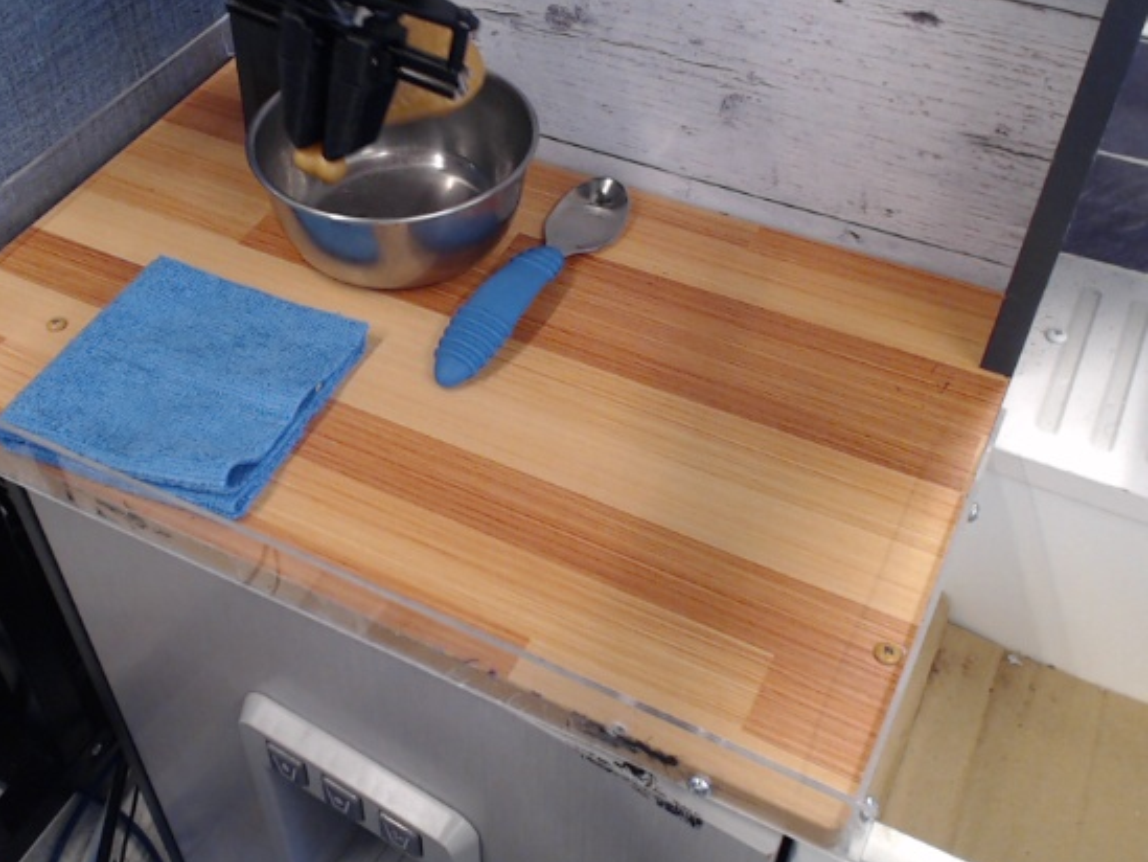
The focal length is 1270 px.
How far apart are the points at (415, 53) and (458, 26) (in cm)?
2.3
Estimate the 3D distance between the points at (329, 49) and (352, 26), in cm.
1.2
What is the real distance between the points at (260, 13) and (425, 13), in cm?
7.4
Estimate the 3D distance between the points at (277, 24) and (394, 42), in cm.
4.9
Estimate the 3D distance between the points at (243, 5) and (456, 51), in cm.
9.1
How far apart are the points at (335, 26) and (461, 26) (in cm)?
5.3
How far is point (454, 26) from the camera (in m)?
0.45
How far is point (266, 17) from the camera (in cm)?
48.2
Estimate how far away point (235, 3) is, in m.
0.49
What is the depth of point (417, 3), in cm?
45.1
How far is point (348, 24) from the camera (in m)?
0.47
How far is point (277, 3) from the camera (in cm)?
47.8
